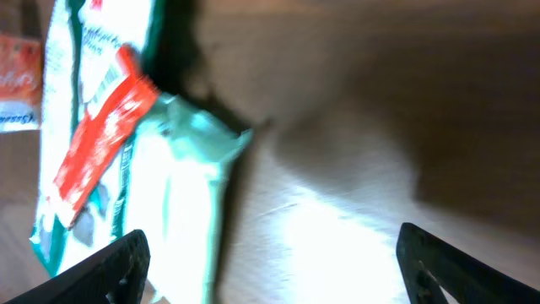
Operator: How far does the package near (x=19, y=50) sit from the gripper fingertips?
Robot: roughly 25.2cm
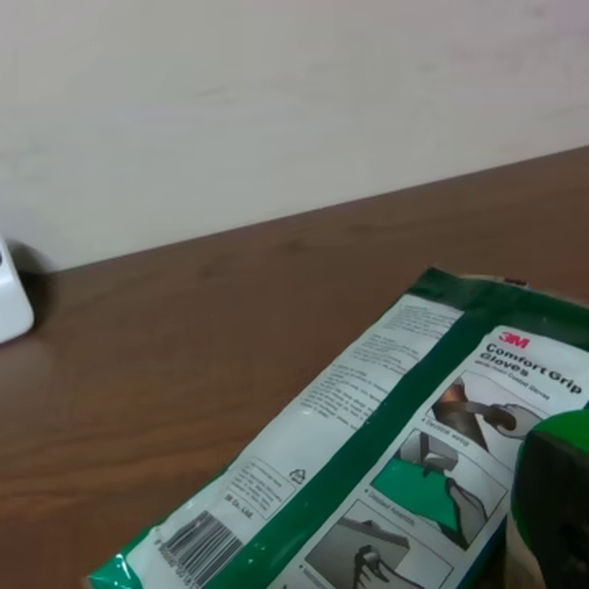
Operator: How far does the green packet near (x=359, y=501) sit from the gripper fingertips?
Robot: roughly 17.7cm
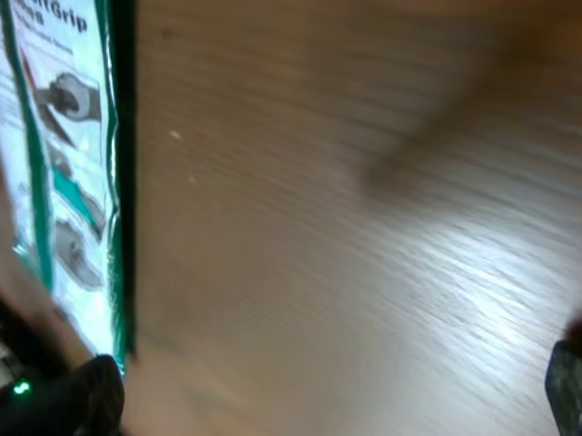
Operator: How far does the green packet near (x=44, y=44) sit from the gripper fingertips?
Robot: roughly 17.6cm
